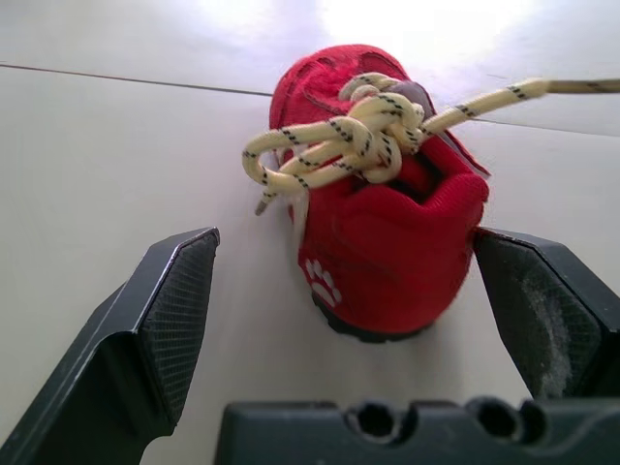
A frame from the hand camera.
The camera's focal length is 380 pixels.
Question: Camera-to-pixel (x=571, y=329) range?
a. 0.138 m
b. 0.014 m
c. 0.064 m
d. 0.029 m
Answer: c

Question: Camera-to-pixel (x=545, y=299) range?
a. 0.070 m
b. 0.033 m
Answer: a

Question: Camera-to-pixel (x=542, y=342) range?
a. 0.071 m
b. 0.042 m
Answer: a

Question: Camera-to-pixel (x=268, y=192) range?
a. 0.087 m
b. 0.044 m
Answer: a

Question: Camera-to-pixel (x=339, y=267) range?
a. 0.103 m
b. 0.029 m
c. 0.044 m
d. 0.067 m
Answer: a

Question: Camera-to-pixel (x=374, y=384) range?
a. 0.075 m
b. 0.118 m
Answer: b

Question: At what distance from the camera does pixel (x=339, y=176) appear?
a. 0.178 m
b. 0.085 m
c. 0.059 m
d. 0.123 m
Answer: b

